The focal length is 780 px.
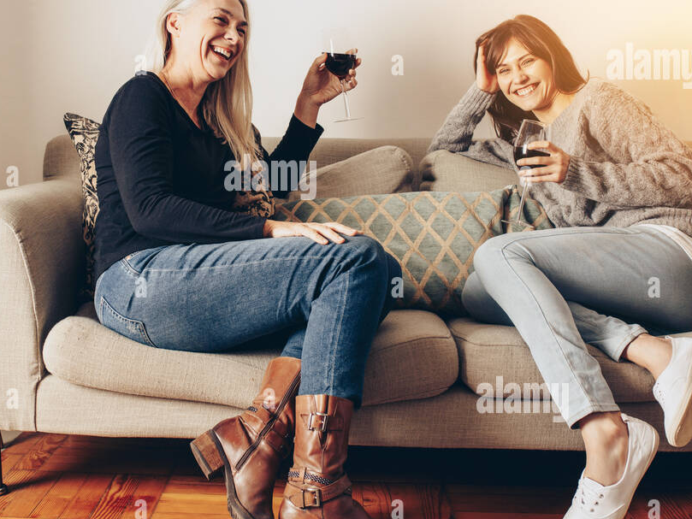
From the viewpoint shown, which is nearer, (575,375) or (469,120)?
(575,375)

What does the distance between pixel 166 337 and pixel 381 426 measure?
0.44 m

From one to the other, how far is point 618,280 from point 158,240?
2.98ft

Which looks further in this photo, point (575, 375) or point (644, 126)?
point (644, 126)

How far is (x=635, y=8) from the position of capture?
7.84 ft

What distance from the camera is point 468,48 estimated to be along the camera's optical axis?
2.38 meters

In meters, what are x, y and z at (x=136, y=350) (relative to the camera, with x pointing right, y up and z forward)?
(-0.40, -0.17, 1.45)

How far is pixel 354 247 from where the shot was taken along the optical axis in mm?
1403

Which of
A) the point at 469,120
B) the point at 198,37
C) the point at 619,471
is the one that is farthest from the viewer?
the point at 469,120

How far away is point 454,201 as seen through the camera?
1891mm

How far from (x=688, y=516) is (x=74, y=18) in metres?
2.06

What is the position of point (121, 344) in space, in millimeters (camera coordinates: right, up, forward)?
(-426, -161, 1457)

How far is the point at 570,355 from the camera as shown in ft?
4.73

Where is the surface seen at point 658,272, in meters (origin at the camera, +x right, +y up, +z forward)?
(0.61, -0.02, 1.61)

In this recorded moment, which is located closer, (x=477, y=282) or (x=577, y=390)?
(x=577, y=390)

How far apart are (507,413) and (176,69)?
99cm

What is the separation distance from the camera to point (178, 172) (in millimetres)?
1583

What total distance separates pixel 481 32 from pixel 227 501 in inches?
63.5

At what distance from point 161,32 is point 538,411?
3.61 feet

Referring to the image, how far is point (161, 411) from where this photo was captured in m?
1.49

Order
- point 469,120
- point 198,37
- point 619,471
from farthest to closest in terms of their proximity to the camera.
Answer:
point 469,120 → point 198,37 → point 619,471

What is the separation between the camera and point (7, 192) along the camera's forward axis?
5.13 ft

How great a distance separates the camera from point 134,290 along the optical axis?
1.43 m
